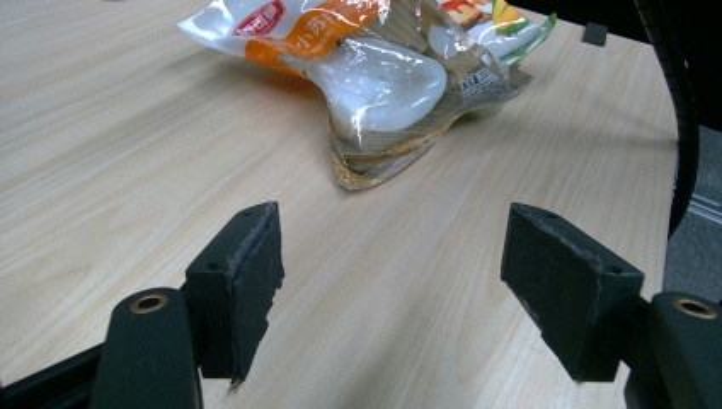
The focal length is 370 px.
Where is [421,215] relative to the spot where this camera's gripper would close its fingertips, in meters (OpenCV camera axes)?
(0.024, -0.001, 0.093)

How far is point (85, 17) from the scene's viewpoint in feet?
1.11

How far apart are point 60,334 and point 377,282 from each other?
138mm

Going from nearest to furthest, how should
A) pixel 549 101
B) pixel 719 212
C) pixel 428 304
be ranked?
1. pixel 428 304
2. pixel 549 101
3. pixel 719 212

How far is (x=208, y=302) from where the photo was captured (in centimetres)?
7.0

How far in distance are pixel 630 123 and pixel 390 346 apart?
254 millimetres

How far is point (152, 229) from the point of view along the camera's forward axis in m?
0.19

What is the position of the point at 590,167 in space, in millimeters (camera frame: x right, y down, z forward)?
(150, -24, 240)

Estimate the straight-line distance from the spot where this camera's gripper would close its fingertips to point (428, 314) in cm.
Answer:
7.4

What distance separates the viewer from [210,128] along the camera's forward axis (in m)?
0.25

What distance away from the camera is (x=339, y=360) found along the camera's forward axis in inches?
6.08

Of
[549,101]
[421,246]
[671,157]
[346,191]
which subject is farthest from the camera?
[549,101]

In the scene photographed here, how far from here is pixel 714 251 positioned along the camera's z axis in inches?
39.71

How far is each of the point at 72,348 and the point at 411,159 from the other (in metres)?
0.19

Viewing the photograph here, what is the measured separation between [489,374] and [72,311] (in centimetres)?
18.3

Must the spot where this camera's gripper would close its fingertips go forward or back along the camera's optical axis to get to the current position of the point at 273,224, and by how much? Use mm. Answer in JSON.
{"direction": "back", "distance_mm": 19}

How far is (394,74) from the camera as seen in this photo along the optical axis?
23.2cm

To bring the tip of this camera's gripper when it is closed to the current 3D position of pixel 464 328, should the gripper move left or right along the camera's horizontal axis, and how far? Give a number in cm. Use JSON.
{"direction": "right", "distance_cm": 3.7}

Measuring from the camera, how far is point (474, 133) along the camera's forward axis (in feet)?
0.84

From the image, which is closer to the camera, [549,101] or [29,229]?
[29,229]

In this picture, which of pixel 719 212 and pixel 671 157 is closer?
pixel 671 157

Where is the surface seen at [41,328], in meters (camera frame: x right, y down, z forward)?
(-0.136, 0.053, 0.157)

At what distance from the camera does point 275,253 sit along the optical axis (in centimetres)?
9.6

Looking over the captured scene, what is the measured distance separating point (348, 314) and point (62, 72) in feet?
0.95

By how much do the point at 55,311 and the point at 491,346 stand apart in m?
0.19

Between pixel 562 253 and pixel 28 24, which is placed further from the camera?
pixel 28 24

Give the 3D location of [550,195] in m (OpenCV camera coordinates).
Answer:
(0.115, -0.006, 0.223)
